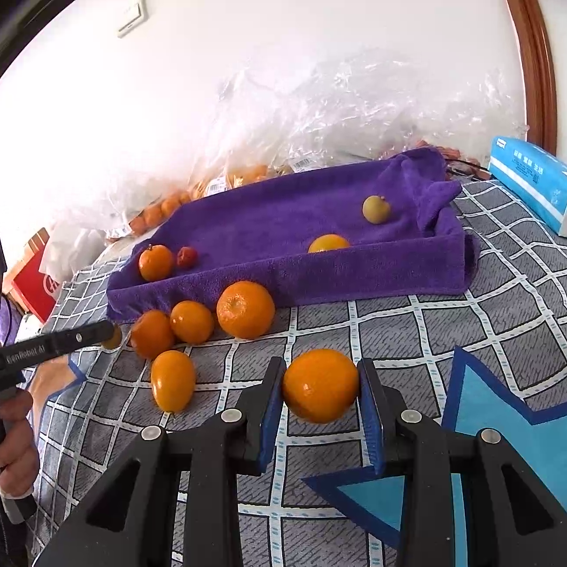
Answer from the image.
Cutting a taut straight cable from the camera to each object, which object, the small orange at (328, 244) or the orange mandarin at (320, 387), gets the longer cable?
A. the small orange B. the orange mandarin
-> A. the small orange
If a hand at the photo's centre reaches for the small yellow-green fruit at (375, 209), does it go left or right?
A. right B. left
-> A. right
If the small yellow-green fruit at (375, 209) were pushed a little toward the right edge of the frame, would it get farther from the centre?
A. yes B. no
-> A. yes
